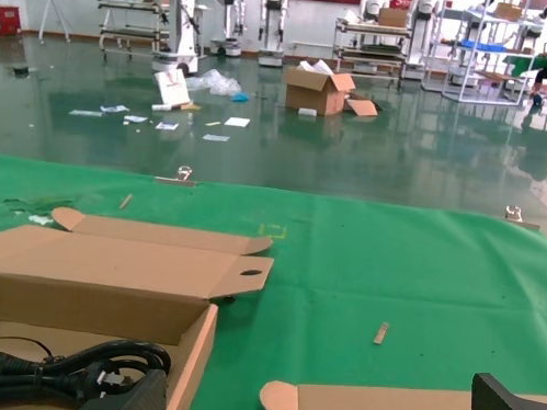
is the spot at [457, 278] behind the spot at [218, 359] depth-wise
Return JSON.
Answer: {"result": true}
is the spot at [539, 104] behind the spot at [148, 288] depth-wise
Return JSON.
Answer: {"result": true}
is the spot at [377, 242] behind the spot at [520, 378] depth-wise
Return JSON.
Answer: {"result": true}
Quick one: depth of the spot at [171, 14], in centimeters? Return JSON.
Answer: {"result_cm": 503.4}
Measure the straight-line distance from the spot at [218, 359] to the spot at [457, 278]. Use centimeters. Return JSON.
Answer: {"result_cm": 32.4}
